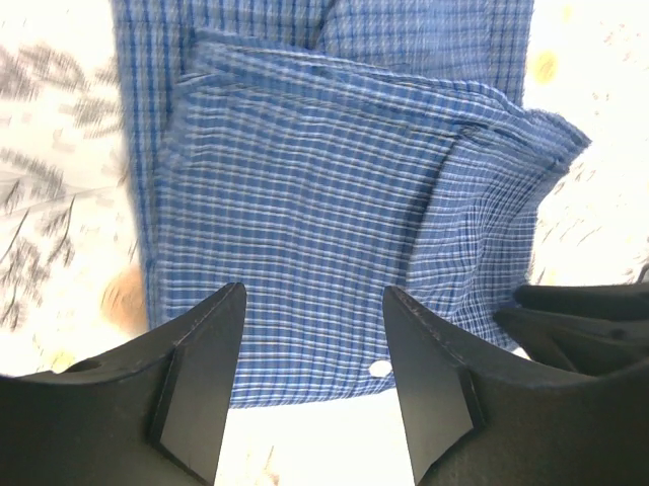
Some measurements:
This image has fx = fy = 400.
What's the distance from the claw tips to the white button seen at (379, 369)?
About 15.8cm
